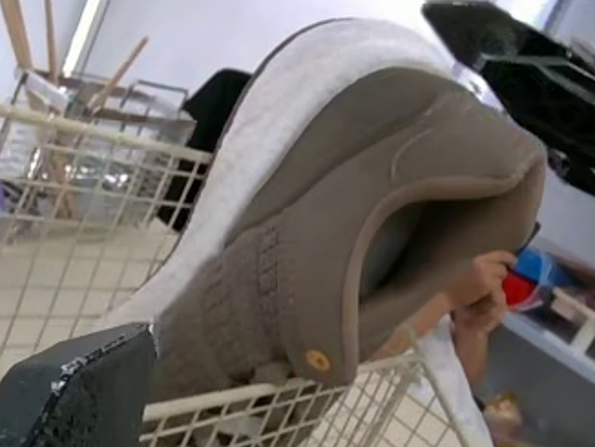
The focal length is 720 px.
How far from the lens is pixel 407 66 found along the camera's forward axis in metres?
0.247

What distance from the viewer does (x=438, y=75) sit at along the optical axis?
9.71 inches

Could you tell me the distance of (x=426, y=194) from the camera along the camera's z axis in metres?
0.228

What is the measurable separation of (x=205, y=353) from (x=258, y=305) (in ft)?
0.095

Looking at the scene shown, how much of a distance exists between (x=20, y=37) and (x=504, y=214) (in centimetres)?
53.2

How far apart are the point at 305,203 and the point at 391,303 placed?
0.046m

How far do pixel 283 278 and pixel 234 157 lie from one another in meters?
0.053

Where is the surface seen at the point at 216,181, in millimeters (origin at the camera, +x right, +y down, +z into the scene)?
(-28, -14, 259)

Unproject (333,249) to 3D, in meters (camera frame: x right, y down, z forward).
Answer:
(0.011, 0.008, 0.224)

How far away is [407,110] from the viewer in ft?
0.781

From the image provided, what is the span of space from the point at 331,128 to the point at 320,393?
0.296 ft

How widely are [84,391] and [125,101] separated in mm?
691

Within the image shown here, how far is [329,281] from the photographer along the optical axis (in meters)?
0.222

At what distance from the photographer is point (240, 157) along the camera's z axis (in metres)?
0.255

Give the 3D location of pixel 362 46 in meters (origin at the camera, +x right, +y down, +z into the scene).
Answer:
(0.023, -0.061, 0.255)

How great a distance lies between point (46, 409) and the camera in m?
0.069

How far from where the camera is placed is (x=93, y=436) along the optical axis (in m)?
0.078

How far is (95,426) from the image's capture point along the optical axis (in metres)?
0.079
